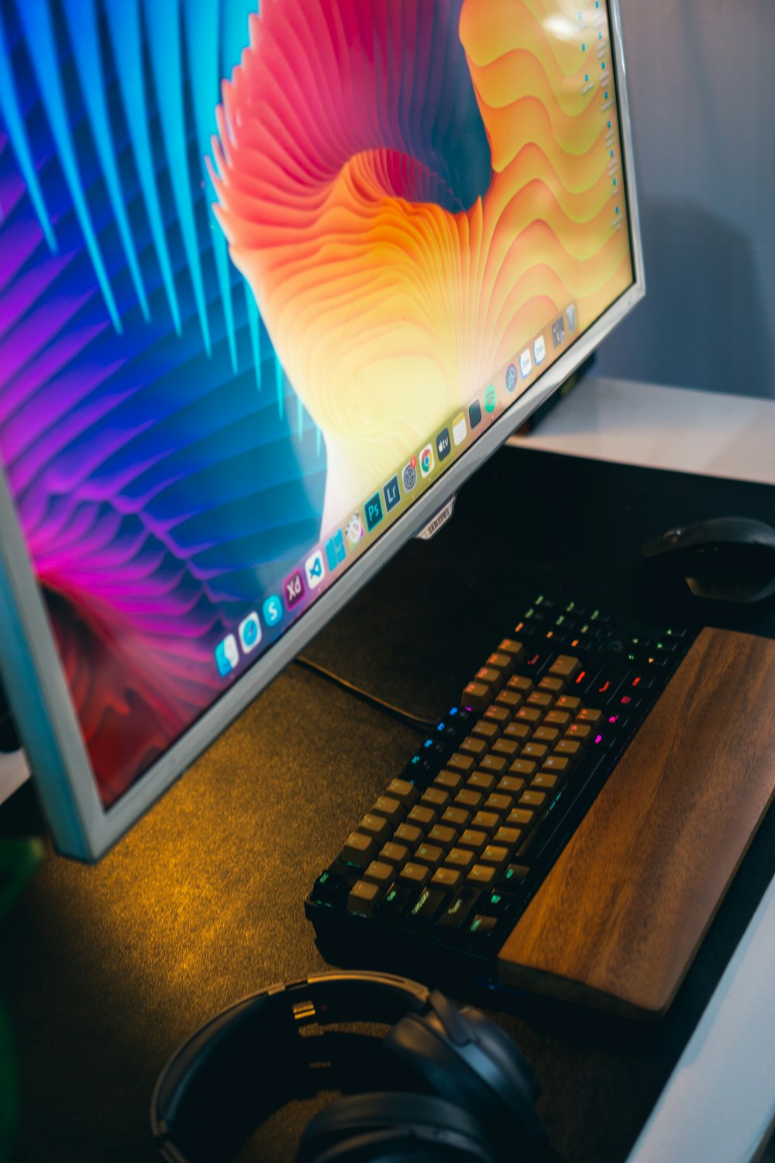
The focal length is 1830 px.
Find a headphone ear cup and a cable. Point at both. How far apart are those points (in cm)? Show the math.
Headphone ear cup: at (474, 1074), depth ≈ 97.5 cm
Cable: at (367, 697), depth ≈ 132.7 cm
Difference across the image ≈ 18.8 cm
Depth difference = 132.7 - 97.5 = 35.2 cm
Distance = √(difference across the image² + depth difference²) = √(18.8² + 35.2²) = 39.9 cm
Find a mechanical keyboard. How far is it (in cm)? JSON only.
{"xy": [494, 791], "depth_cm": 117.4}
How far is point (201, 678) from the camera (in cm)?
105.0
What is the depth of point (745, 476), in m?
1.546
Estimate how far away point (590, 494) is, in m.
1.551
